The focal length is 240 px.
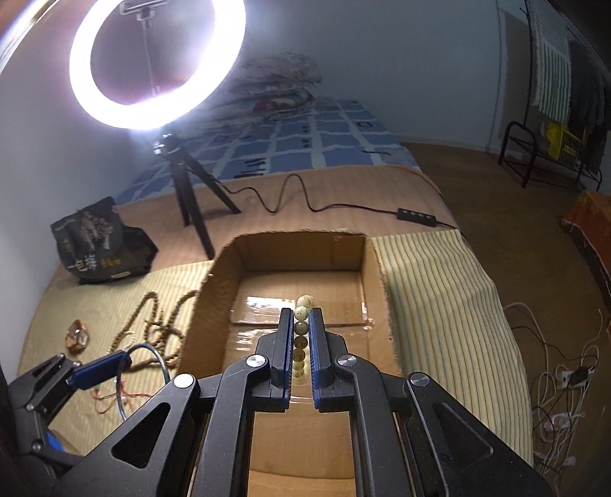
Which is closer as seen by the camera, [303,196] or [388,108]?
[303,196]

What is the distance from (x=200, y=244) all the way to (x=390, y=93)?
148.9 centimetres

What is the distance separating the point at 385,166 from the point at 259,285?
0.394 m

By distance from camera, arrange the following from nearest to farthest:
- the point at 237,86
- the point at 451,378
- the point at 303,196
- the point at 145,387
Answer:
the point at 451,378
the point at 145,387
the point at 303,196
the point at 237,86

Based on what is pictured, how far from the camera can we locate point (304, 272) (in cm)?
29.3

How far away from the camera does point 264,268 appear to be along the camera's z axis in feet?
0.976

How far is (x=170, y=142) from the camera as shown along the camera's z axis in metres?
0.270

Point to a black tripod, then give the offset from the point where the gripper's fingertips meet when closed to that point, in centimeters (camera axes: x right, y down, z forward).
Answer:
[191, 191], offset (-16.3, -12.9, 18.4)

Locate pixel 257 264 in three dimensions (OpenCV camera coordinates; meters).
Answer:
(-0.054, 0.013, 0.294)

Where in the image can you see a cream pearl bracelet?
(303, 312)

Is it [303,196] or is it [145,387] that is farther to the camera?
[303,196]

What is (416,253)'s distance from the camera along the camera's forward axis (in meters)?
0.294

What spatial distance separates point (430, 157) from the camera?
123.7 cm

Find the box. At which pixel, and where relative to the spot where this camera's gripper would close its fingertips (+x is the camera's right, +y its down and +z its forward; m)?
(372, 275), offset (0.072, -0.015, 0.100)

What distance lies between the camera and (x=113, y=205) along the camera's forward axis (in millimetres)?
263

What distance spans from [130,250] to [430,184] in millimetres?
578

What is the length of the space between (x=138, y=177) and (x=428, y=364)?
1047mm

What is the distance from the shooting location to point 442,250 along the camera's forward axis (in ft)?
0.958

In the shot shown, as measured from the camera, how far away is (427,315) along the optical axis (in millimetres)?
231

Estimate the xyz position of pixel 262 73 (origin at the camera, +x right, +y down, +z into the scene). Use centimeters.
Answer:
(-15.8, -73.7, 74.8)
